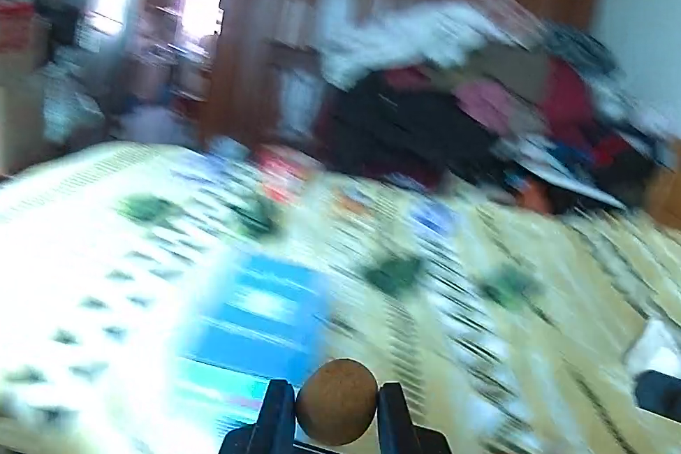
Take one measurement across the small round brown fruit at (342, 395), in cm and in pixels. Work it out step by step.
Actual span ~ 2.4 cm
Edge pixels: (313, 439), (363, 365)
Span in the image = sqrt((363 - 313)**2 + (439 - 365)**2) = 89 px
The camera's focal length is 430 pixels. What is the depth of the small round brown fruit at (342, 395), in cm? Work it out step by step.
Depth = focal length * actual span / span in the image = 430 * 2.4 / 89 = 11.6 cm
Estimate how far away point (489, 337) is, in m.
0.64
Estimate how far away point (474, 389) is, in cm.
49.1
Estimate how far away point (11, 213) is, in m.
0.60
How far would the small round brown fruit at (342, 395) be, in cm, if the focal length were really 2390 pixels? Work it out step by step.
Depth = focal length * actual span / span in the image = 2390 * 2.4 / 89 = 64.4 cm
